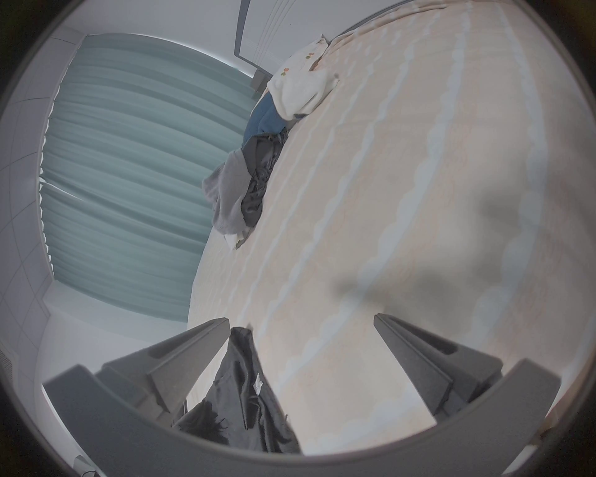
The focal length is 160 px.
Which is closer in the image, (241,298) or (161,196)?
(241,298)

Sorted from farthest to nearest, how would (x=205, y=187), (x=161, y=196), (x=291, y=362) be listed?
1. (x=161, y=196)
2. (x=205, y=187)
3. (x=291, y=362)

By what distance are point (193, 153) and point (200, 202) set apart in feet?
1.576

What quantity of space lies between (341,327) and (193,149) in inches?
65.28

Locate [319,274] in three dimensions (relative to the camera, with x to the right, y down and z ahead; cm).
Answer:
(2.1, 3.5, 15.3)

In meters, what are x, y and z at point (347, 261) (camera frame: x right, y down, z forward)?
(0.042, 0.019, 0.131)

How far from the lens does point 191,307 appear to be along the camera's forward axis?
3.573ft

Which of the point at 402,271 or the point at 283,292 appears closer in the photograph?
the point at 402,271

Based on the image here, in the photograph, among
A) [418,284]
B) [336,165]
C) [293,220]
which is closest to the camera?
[418,284]

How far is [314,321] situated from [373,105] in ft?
0.837

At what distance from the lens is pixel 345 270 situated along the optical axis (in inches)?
5.13

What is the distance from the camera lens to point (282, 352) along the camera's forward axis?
155mm

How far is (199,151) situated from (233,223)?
54.00 inches

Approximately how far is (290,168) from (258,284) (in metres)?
0.217

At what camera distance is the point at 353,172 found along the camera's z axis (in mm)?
155

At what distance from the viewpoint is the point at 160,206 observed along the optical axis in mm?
1272

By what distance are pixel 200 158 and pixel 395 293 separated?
65.25 inches

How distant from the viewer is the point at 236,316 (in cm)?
28.7

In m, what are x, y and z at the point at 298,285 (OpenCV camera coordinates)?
(0.001, 0.050, 0.173)

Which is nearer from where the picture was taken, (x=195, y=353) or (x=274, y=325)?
(x=195, y=353)

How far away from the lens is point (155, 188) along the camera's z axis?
3.833ft

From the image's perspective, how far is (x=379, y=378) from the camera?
2.99 inches

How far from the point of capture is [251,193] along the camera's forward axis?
1.173 feet
